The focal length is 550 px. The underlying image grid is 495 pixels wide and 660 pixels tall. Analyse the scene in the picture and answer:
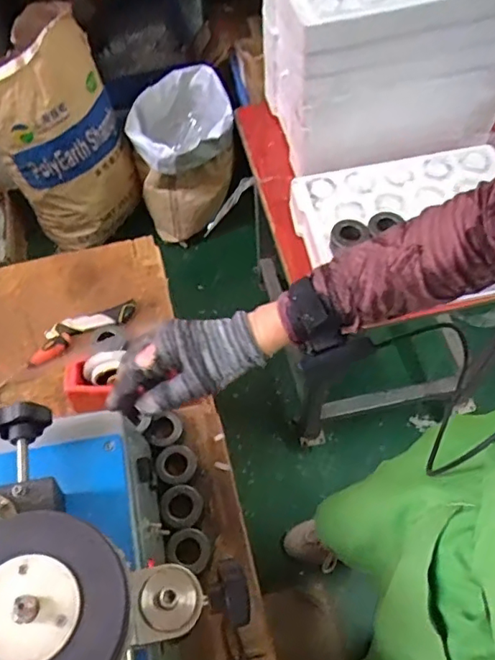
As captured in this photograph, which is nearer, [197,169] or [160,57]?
[197,169]

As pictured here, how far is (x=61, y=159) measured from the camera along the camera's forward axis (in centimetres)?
156.3

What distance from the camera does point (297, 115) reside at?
0.97 meters

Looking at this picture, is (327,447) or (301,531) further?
(327,447)

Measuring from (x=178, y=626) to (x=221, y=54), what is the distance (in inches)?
68.06

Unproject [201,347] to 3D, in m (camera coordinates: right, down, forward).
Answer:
(-0.039, 0.015, 0.466)

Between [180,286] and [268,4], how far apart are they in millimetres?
1138

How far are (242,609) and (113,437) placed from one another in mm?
254

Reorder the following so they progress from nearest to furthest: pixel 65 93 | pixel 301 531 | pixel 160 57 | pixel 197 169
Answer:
pixel 301 531 < pixel 65 93 < pixel 197 169 < pixel 160 57

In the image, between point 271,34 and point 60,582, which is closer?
point 60,582

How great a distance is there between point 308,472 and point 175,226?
88.9 cm

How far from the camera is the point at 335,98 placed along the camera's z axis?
93.6cm

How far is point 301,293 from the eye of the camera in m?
0.46

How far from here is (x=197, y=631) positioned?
71.1cm

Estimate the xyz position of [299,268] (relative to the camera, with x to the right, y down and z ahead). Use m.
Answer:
(0.098, -0.115, 1.051)

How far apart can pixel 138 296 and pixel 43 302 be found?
0.17 metres

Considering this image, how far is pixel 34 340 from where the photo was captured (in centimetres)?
95.7

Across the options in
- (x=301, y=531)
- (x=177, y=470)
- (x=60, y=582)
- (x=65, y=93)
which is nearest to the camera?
(x=60, y=582)

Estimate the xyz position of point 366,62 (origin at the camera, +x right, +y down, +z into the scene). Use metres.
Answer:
(0.184, -0.417, 0.874)

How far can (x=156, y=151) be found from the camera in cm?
159.2

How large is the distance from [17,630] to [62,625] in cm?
2.9

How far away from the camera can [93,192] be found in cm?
170.6

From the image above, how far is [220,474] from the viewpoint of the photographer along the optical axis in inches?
32.55
